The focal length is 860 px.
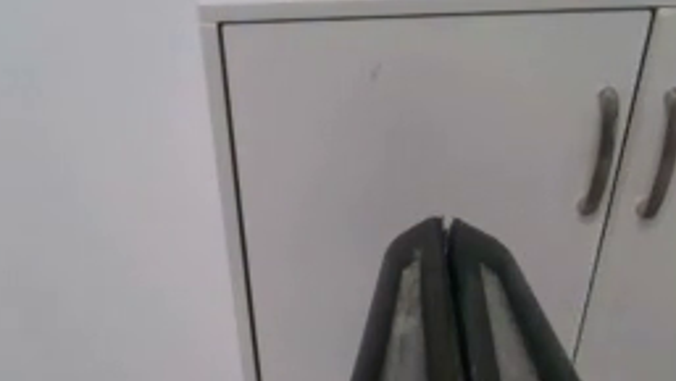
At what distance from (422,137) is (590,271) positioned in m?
0.17

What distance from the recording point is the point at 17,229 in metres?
0.86

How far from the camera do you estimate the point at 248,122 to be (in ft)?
1.57

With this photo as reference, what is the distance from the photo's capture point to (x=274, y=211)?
0.52 metres

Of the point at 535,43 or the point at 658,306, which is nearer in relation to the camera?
the point at 535,43

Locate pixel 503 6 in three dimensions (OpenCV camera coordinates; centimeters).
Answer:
(8.8, -9.6, 46.1)

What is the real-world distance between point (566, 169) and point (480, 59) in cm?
10.2

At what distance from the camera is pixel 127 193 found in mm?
842

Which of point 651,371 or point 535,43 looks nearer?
point 535,43

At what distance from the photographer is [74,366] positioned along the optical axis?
3.200ft

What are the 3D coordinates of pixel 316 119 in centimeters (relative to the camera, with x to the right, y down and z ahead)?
(-1.1, -3.9, 48.5)

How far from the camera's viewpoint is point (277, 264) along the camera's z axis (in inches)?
21.38

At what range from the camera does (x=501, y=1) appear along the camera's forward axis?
45.9cm

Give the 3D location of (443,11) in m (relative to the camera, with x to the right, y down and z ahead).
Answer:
(0.056, -0.092, 0.459)

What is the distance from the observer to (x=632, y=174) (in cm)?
53.8

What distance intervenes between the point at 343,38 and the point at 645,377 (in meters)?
0.39

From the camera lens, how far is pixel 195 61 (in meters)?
0.77

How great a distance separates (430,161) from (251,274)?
133 millimetres

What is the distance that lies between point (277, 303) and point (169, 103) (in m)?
0.29

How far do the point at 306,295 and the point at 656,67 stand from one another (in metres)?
0.26
